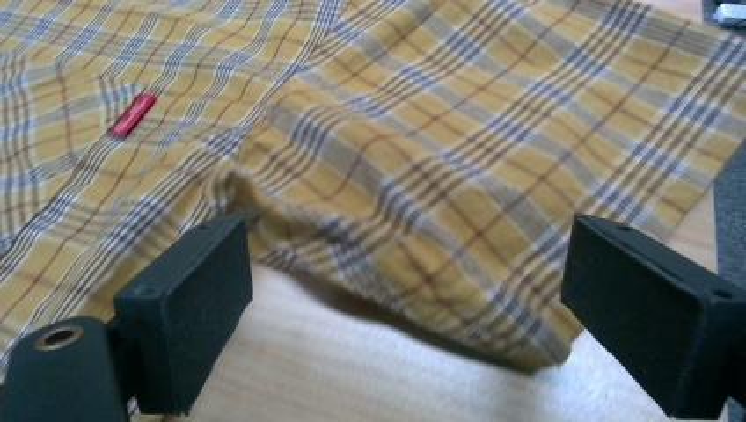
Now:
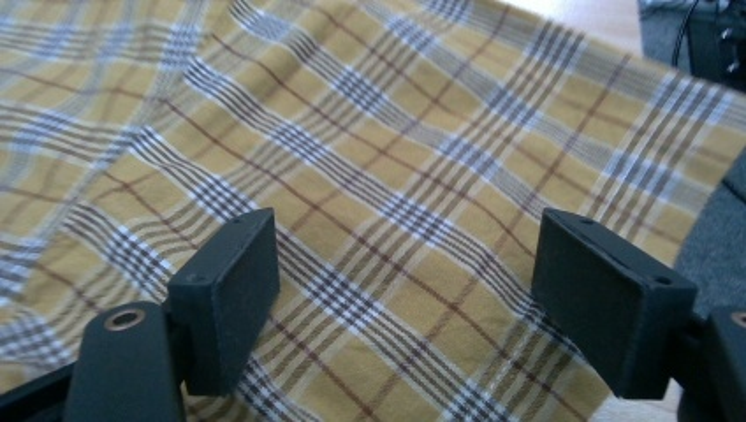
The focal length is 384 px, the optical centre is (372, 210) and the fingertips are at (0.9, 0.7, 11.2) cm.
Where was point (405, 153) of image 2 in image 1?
[500, 89]
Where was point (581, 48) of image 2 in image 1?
[647, 17]
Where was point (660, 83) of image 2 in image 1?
[717, 40]
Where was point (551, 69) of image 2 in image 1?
[620, 34]
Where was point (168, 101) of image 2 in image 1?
[320, 46]
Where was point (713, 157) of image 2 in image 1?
out of view
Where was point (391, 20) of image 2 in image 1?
out of view
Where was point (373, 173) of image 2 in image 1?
[477, 99]
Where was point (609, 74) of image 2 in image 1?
[671, 36]
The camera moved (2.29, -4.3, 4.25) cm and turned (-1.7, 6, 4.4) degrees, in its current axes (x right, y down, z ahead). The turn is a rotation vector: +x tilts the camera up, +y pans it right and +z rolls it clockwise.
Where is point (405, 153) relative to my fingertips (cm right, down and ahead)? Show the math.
In image 1: (500, 89)
Lens distortion: small
Corrected for the turn = (500, 89) rotated by (1.7, -6, -4.4) degrees = (448, 72)
Disparity in y = 72 - 153 = -81 px
Pixels from centre = 72 - 210 = -138 px
Depth = (focal length * move down - pixels from centre * move ahead) / disparity = (384 * (-4.3) - (-138) * 4.25) / (-81) = (-1651.2 - (-586.5)) / (-81) = -1064.7 / (-81) = 13.1 cm
Right of the camera = (x - centre x) * depth / focal length = (405 - 372) * 13.1 / 384 = 1.1 cm
Down from the camera = (y - centre y) * depth / focal length = (153 - 210) * 13.1 / 384 = -1.9 cm
From the fingertips = (right, down, depth) - fingertips = (1.1, -1.9, 13.1) - (0.9, 0.7, 11.2) = (0.2, -2.6, 1.9) cm
If I closed now, would that point be between the fingertips? no
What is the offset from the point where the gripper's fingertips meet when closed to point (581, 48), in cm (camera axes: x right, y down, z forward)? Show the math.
In image 1: (647, 17)
Lens distortion: small
Corrected for the turn = (647, 17) rotated by (1.7, -6, -4.4) degrees = (579, -3)
Disparity in y = -3 - 48 = -51 px
Pixels from centre = -3 - 210 = -213 px
Depth = (focal length * move down - pixels from centre * move ahead) / disparity = (384 * (-4.3) - (-213) * 4.25) / (-51) = (-1651.2 - (-905.25)) / (-51) = -745.95 / (-51) = 14.6 cm
Right of the camera = (x - centre x) * depth / focal length = (581 - 372) * 14.6 / 384 = 7.9 cm
Down from the camera = (y - centre y) * depth / focal length = (48 - 210) * 14.6 / 384 = -6.2 cm
From the fingertips = (right, down, depth) - fingertips = (7.9, -6.2, 14.6) - (0.9, 0.7, 11.2) = (7.0, -6.9, 3.4) cm
If I closed now, would that point be between the fingertips? no
